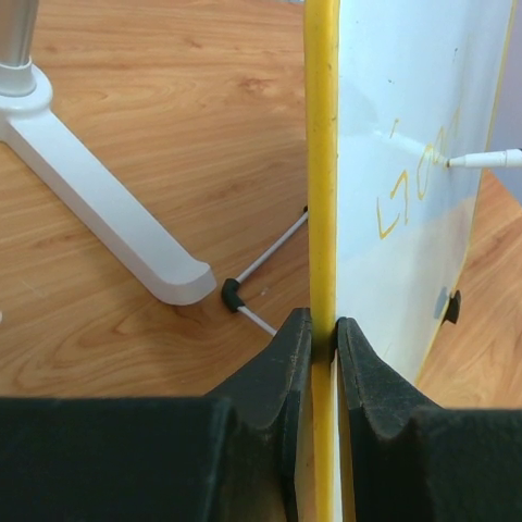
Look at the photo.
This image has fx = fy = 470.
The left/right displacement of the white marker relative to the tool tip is 96 millimeters to the right.
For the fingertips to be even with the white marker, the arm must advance 118 millimeters.
